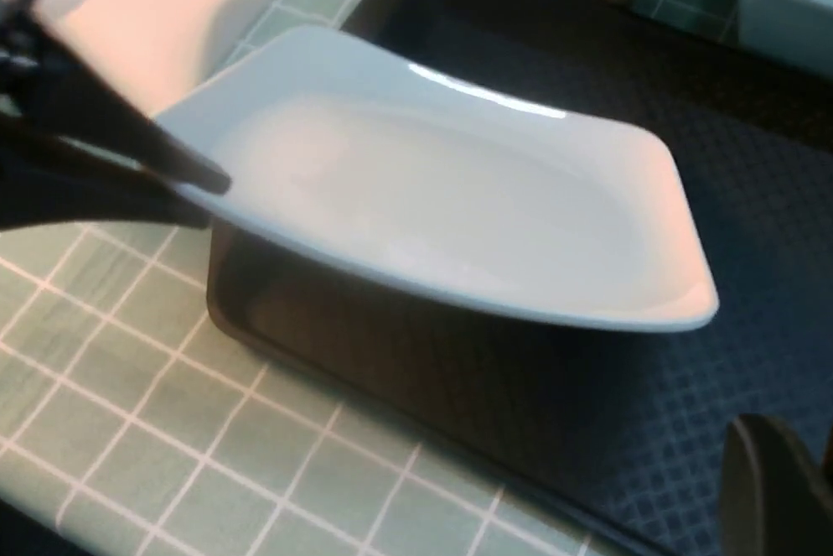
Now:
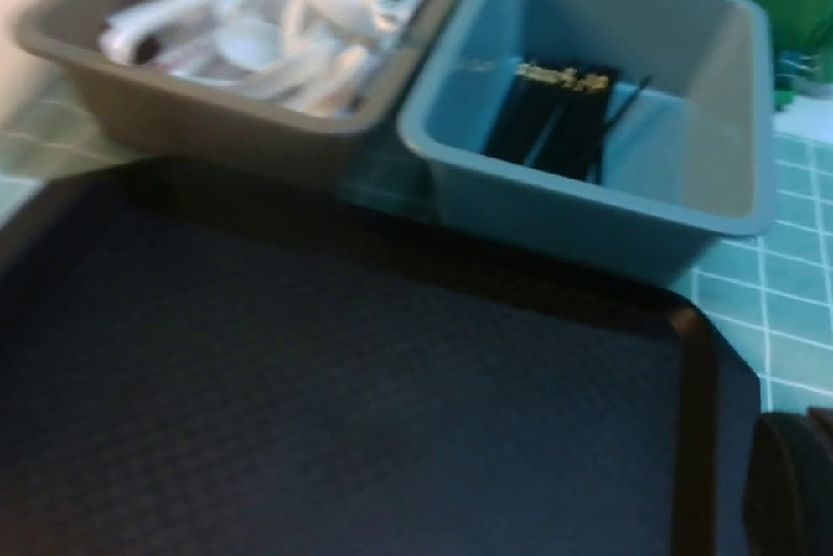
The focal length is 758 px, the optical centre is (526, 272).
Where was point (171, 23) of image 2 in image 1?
out of view
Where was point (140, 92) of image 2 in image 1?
out of view
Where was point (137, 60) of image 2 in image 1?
out of view
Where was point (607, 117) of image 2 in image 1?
out of view
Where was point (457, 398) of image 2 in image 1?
[735, 235]
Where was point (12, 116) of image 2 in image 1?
out of view
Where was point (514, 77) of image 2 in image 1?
out of view
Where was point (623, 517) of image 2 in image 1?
out of view
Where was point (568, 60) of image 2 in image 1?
out of view
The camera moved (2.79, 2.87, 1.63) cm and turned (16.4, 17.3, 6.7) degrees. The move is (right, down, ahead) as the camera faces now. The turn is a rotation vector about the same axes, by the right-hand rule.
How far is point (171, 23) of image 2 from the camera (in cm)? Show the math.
Match in image 1: out of view, so can't triangulate
Depth ≈ 49.3 cm
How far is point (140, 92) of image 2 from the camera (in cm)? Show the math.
Match in image 1: out of view, so can't triangulate
Depth ≈ 44.6 cm
